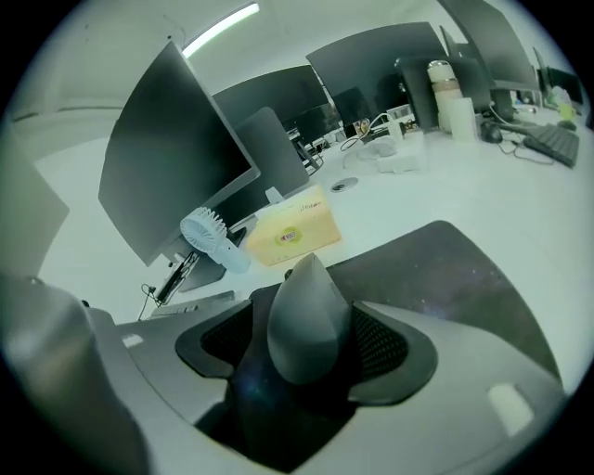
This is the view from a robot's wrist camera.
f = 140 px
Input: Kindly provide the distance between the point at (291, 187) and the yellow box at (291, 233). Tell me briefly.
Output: About 27 cm.
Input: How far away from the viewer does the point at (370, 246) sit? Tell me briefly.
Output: About 14 cm.
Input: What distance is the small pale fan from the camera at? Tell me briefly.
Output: Roughly 18 cm.
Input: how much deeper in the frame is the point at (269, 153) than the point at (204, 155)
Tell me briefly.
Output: Around 16 cm deeper.
